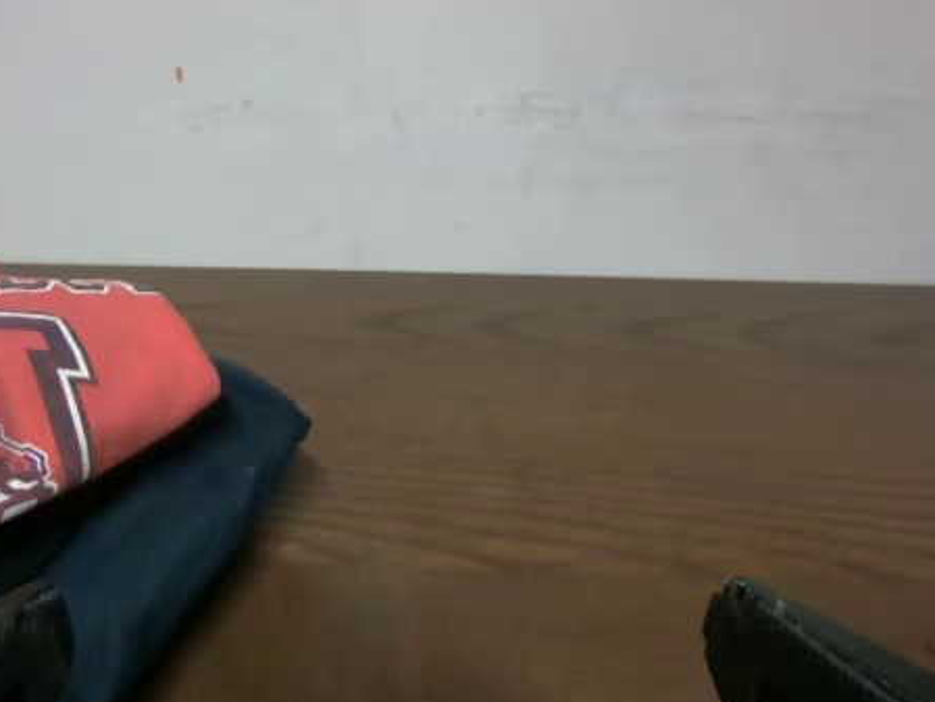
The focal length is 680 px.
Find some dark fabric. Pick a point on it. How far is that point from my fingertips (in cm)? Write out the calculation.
Where the fingertips would meet: at (385, 615), depth ≈ 9.5 cm
Dark fabric: at (144, 555), depth ≈ 24.7 cm
Ahead = object depth - fingertip depth = 24.7 - 9.5 = 15.2 cm
Right of the fingertips ≈ -9.0 cm
Down from the fingertips ≈ 3.2 cm
Distance = √(ahead² + right² + down²) = √(15.2² + (-9.0)² + 3.2²) = 18.0 cm
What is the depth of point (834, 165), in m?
0.552
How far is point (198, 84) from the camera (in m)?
0.548
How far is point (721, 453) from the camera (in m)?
0.397
